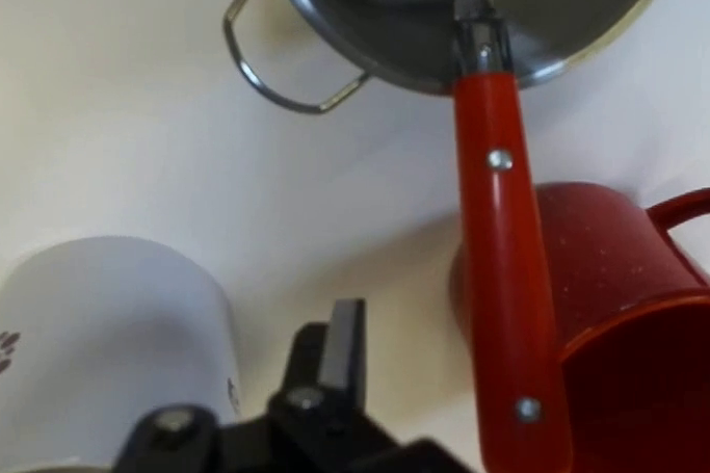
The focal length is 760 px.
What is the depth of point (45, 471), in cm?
23.8
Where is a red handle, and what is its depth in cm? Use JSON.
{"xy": [515, 339], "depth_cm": 13.8}
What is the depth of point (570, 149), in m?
0.261
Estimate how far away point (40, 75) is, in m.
0.216
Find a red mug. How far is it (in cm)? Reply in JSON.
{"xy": [663, 440], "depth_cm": 25.6}
